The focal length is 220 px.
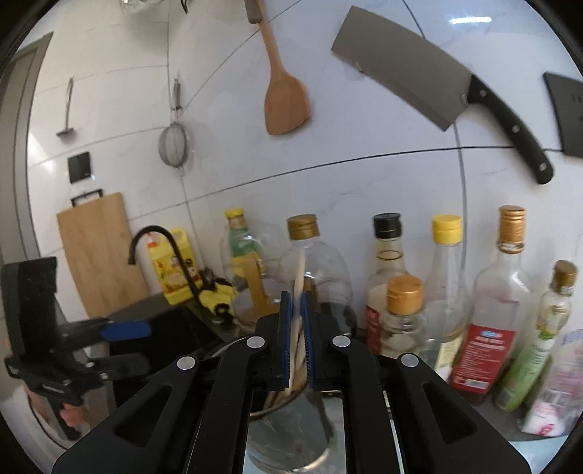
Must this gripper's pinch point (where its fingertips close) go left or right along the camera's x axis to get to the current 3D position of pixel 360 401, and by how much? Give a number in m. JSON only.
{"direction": "right", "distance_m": 0.019}

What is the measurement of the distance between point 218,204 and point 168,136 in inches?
12.20

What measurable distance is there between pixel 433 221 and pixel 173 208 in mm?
780

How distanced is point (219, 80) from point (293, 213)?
14.48 inches

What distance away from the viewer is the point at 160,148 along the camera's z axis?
0.58 meters

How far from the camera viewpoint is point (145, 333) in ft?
0.61

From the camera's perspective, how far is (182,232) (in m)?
0.70

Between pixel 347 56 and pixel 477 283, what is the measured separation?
308 mm

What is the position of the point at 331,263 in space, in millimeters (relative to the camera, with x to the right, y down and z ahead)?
(45, 24, 246)

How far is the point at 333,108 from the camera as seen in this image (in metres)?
0.26

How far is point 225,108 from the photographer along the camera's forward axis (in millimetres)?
417

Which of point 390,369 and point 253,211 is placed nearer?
point 390,369

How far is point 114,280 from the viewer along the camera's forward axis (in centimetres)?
55.3

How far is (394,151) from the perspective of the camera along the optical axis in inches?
8.98

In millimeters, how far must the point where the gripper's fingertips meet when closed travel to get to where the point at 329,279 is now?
118

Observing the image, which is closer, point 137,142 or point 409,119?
point 409,119

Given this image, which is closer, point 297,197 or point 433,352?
point 433,352

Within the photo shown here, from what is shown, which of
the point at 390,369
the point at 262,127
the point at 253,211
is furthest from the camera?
the point at 253,211

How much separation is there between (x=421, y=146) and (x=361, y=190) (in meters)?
0.10

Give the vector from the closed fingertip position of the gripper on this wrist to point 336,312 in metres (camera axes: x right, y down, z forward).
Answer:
(0.052, 0.046, 0.123)

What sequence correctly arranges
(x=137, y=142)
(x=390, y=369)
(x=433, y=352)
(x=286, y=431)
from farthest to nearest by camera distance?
(x=137, y=142) > (x=433, y=352) > (x=286, y=431) > (x=390, y=369)

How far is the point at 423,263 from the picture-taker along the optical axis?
246mm

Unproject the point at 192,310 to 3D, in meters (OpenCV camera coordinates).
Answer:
(-0.302, 0.208, 0.620)

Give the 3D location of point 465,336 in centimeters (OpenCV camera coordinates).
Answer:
(18.8, 10.1, 17.2)

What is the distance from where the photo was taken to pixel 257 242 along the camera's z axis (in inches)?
12.19

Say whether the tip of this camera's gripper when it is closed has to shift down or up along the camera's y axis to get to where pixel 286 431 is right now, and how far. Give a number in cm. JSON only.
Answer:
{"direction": "down", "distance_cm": 11.3}

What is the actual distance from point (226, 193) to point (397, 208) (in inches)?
15.76
